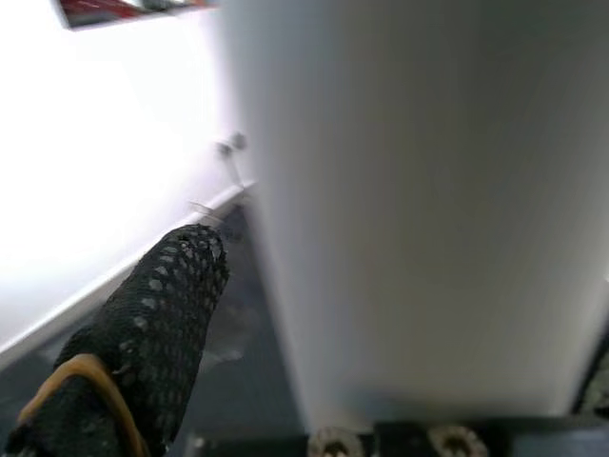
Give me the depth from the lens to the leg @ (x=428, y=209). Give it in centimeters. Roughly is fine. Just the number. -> 4
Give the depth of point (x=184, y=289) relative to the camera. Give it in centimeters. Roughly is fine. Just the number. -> 7
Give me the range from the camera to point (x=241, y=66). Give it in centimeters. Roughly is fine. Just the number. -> 4
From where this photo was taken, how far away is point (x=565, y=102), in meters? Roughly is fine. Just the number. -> 0.03
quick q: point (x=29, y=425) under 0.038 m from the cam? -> No.
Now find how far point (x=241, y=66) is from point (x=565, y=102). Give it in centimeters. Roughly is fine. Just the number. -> 3
